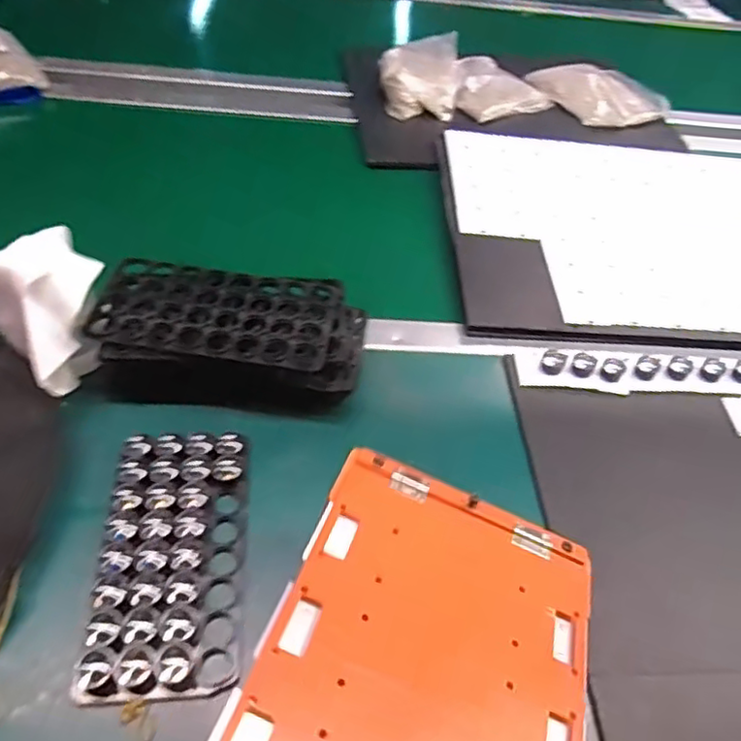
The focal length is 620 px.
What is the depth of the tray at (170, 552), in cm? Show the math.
Endpoints: (166, 434), (154, 702)
Actual span: about 19.0 cm
Apparent span = sqrt((166 - 154)^2 + (702 - 434)^2) = 268 px
Distance from the camera = focal length * actual span / apparent span = 620 * 19.0 / 268 = 44.0 cm
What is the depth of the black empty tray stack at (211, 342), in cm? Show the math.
Endpoints: (83, 324), (362, 356)
Actual span: about 24.5 cm
Apparent span = sqrt((362 - 83)^2 + (356 - 324)^2) = 281 px
Distance from the camera = focal length * actual span / apparent span = 620 * 24.5 / 281 = 54.1 cm
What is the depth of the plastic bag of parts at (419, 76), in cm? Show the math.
Endpoints: (446, 32), (446, 122)
Actual span: about 13.3 cm
Apparent span = 122 - 32 = 90 px
Distance from the camera = focal length * actual span / apparent span = 620 * 13.3 / 90 = 91.6 cm
